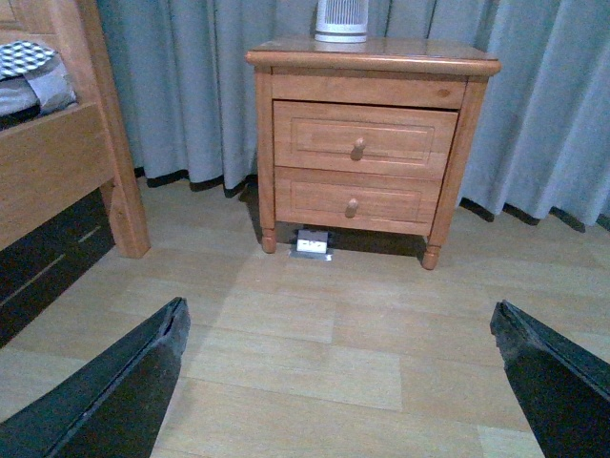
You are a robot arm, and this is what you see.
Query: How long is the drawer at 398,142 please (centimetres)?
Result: About 36.2 centimetres, I think.
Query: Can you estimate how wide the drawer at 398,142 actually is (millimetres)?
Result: Close to 136 millimetres.
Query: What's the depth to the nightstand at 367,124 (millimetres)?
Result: 766 millimetres.
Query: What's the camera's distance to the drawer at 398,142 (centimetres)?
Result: The depth is 77.3 centimetres.
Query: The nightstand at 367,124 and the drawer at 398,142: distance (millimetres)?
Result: About 74 millimetres apart.
